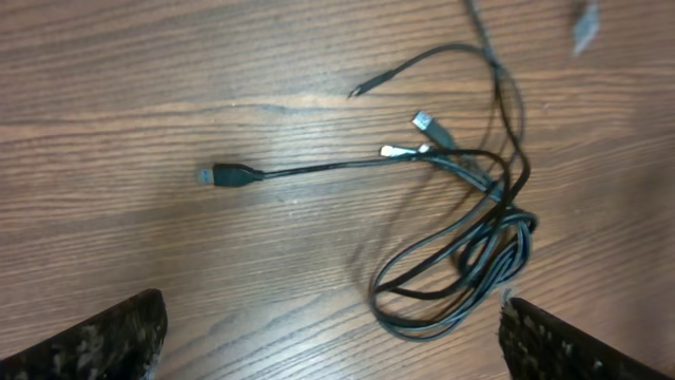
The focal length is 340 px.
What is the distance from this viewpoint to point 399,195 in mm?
298

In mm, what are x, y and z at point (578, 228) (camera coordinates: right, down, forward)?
(246, 39, 348)

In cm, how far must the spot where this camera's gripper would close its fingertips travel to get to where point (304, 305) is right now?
19.9

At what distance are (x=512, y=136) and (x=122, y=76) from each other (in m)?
0.328

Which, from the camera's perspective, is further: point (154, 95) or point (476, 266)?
point (476, 266)

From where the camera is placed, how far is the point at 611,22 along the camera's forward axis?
34.2cm

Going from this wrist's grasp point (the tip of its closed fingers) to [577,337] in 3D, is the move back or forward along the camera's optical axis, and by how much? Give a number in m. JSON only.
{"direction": "back", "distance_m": 0.027}

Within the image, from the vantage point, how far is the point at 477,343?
1.073ft

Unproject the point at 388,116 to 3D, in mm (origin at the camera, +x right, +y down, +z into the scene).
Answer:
(42, -63, 290)

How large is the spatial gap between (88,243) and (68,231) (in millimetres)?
15

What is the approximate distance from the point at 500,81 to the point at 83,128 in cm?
34.1

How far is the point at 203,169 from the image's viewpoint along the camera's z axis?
0.842 ft

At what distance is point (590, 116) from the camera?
13.50 inches

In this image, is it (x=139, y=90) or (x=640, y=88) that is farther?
(x=640, y=88)

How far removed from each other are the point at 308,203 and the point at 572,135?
0.893 ft

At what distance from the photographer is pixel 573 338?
2.69 inches

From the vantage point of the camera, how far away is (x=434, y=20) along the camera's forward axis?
29.5cm

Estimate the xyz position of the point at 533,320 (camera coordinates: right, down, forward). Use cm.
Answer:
(4.6, 3.1, 8.0)

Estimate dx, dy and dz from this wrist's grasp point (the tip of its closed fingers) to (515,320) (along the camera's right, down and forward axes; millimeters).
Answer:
(47, 0, -7)

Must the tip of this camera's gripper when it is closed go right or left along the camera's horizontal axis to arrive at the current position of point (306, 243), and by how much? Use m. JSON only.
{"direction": "left", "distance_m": 0.025}

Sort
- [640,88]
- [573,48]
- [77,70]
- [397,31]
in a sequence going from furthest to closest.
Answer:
[640,88] → [573,48] → [397,31] → [77,70]

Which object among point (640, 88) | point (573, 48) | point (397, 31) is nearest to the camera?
point (397, 31)

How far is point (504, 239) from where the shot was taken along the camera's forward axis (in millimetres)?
320

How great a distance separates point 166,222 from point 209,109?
0.090 meters

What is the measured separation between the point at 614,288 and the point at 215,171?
422mm

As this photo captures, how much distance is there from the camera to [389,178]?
29.4 cm

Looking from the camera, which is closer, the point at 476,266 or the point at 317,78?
the point at 317,78
